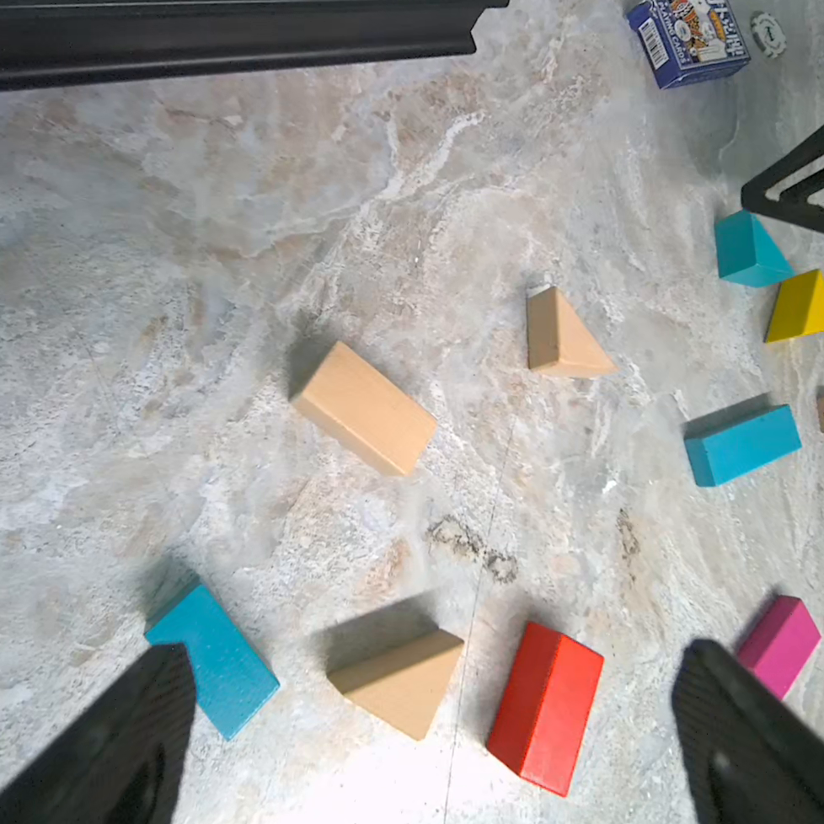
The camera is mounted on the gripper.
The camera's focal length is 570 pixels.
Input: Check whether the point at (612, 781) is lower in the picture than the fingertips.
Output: yes
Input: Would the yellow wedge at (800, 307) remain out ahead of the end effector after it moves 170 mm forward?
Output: yes
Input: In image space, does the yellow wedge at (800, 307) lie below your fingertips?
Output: no
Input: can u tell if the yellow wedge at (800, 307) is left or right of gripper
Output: right
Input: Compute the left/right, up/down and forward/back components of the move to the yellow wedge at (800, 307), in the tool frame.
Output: 261 mm right, 69 mm down, 303 mm forward
